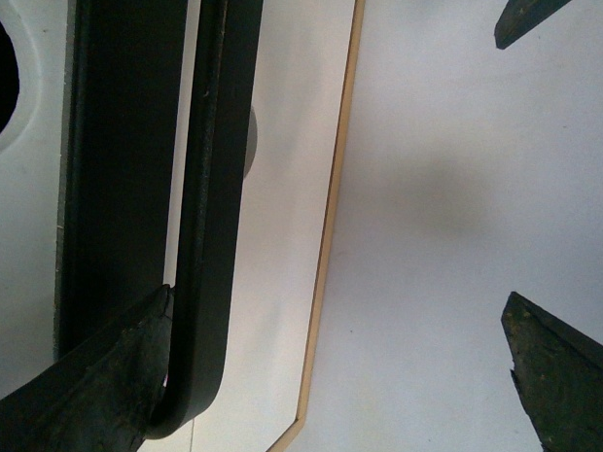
> camera to the spot at pixel (x=123, y=314) distance pls
Give it in centimetres.
8.9
> Work out whether the spot at pixel (x=322, y=41) or the spot at pixel (x=142, y=433) is the more distant one.
spot at pixel (x=322, y=41)
> What's the camera-distance offset of the spot at pixel (x=236, y=433) beyond the spot at pixel (x=13, y=244) in centimetres?
10.5
> I need to know if the spot at pixel (x=539, y=88) is closer than 29 centimeters to the camera.
yes
